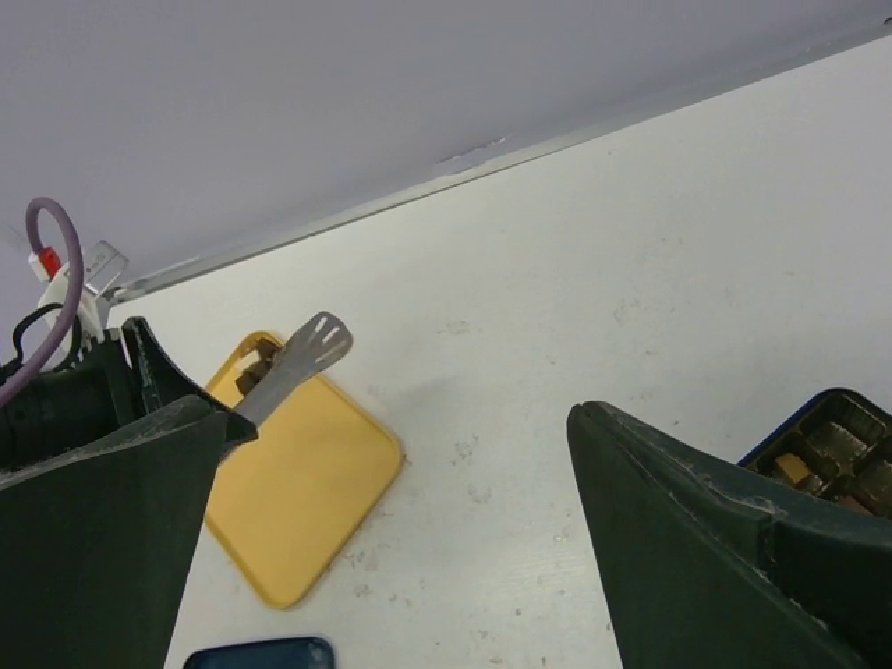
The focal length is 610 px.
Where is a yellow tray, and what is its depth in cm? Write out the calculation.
Position in the image: (303, 480)
Endpoints: (235, 562), (363, 411)
Size in pixels = √((363 − 235)² + (562 − 411)²) = 198 px
Real size ≈ 22.2 cm
Depth = focal length × real size ÷ size in pixels = 610 × 22.2 ÷ 198 = 68.4 cm
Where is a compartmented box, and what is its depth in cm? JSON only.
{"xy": [841, 453], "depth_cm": 46.7}
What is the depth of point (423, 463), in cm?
63.6
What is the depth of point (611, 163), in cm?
69.8
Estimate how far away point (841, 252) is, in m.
0.548
